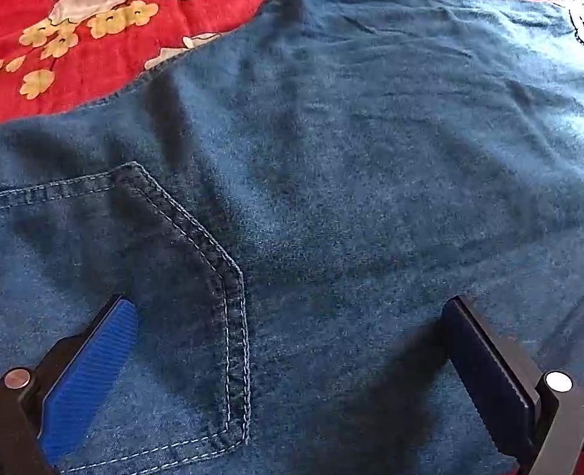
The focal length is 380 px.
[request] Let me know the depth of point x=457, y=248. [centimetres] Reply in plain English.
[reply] Point x=457, y=248 is at a depth of 12.4 centimetres.
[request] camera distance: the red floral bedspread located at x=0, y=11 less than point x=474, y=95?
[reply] No
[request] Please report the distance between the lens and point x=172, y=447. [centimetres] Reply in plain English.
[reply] In camera coordinates, point x=172, y=447 has a depth of 9.0 centimetres.
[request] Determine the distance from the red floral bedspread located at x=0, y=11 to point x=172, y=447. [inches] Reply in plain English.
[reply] The segment joining the red floral bedspread located at x=0, y=11 and point x=172, y=447 has a length of 12.4 inches.
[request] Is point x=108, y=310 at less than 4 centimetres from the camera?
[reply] No
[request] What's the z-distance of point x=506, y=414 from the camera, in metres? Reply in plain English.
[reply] In this image, the depth of point x=506, y=414 is roughly 0.071 metres.
